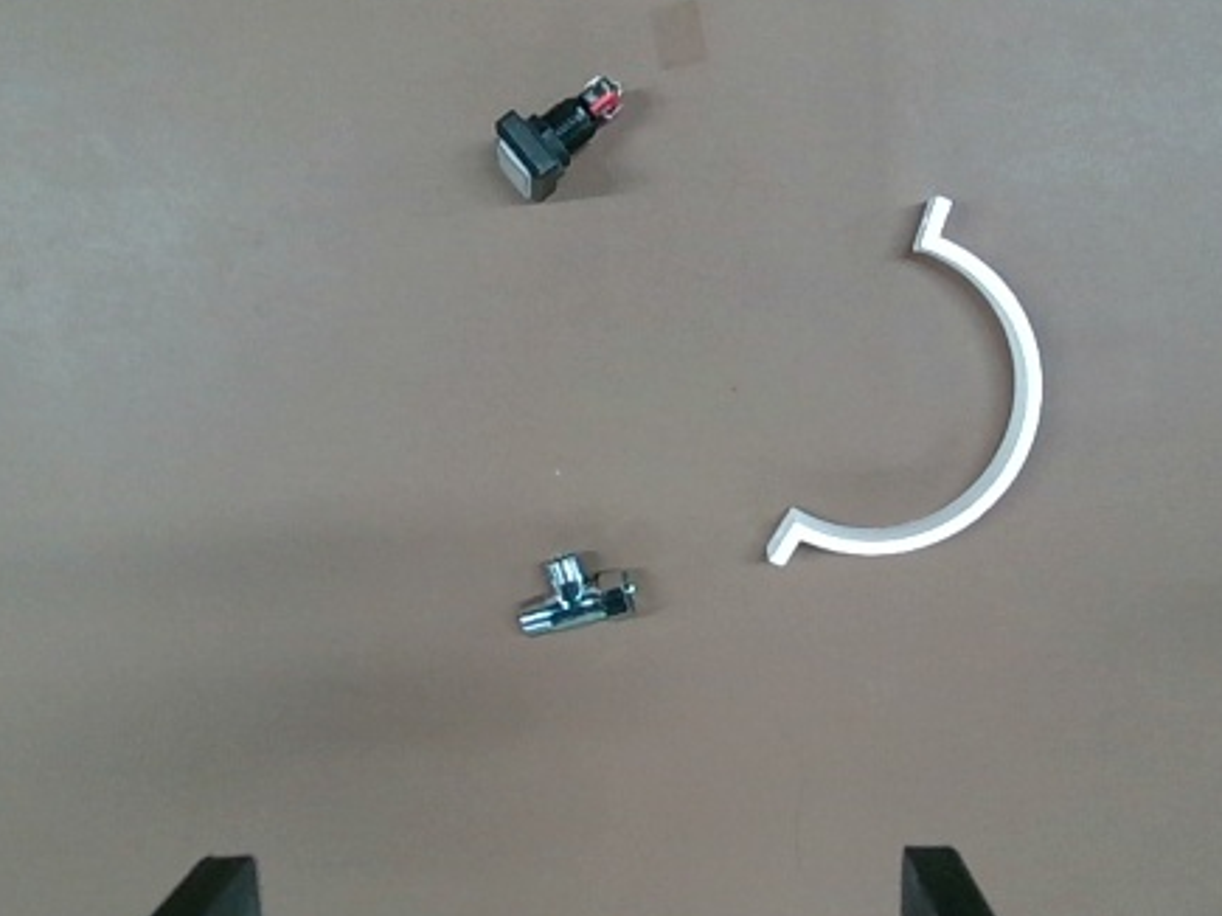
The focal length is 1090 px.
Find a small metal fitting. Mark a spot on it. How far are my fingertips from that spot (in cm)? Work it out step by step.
Where the fingertips would meet: pixel (586, 876), depth ≈ 16.4 cm
Small metal fitting: pixel (580, 599), depth ≈ 55.0 cm
Forward = object depth − fingertip depth = 55.0 − 16.4 = 38.6 cm
Right of the fingertips ≈ -2.7 cm
Down from the fingertips ≈ 0.6 cm
Straight-line distance = √(forward² + right² + down²) = √(38.6² + (-2.7)² + 0.6²) = 38.7 cm
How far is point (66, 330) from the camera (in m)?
0.561
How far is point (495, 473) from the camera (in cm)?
55.9
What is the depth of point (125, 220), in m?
0.551
